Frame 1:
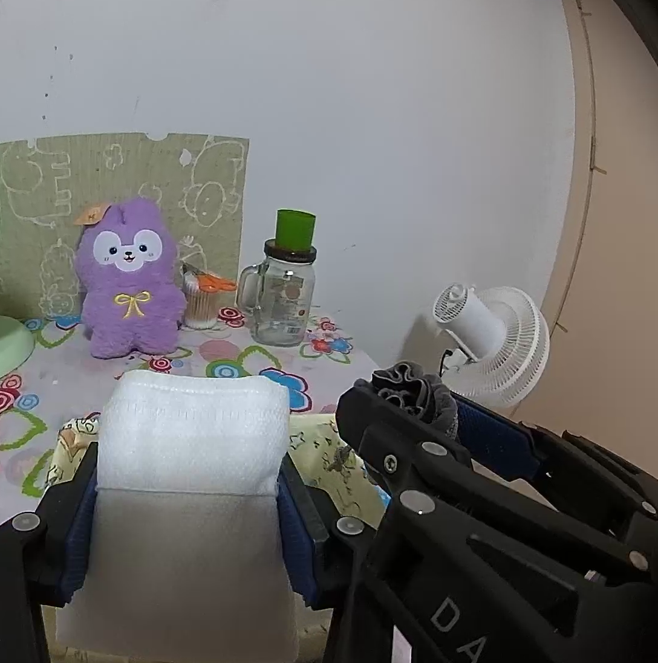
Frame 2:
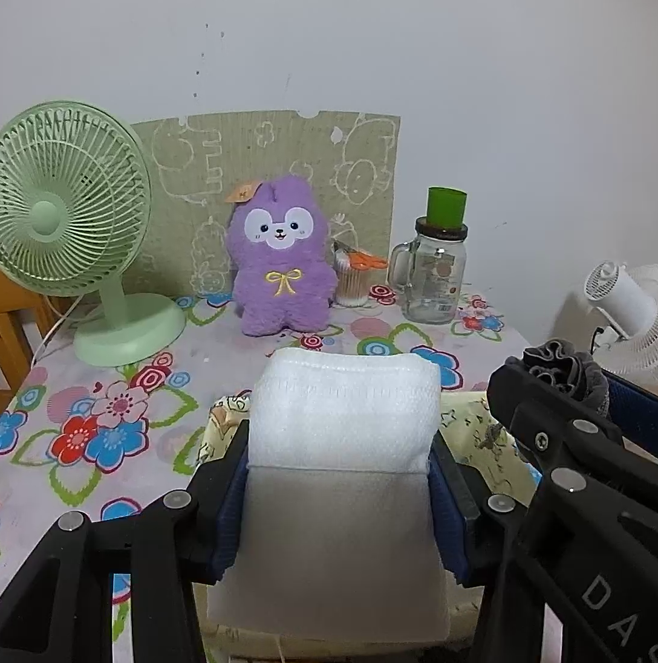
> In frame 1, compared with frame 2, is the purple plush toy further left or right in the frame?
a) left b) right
a
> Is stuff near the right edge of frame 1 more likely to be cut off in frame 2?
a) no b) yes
b
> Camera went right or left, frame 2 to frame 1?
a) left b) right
b
